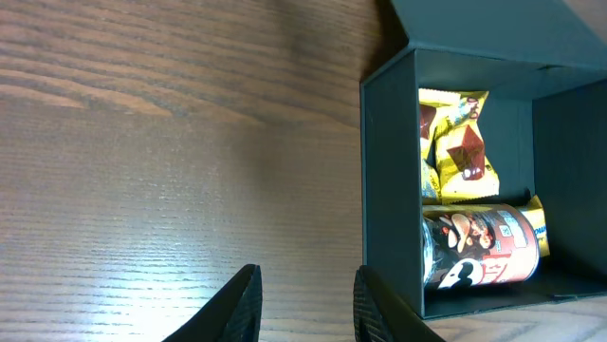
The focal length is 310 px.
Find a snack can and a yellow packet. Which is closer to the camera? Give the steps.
Snack can: pixel (481, 250), depth ~ 21.8 cm
Yellow packet: pixel (469, 179), depth ~ 25.6 cm
Compare the depths: 21.8 < 25.6
Answer: snack can
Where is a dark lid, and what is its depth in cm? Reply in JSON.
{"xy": [515, 29], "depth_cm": 24.5}
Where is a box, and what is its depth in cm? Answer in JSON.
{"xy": [517, 48], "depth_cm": 23.2}
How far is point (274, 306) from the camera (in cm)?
25.2
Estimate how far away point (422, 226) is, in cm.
20.1
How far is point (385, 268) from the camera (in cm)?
24.0
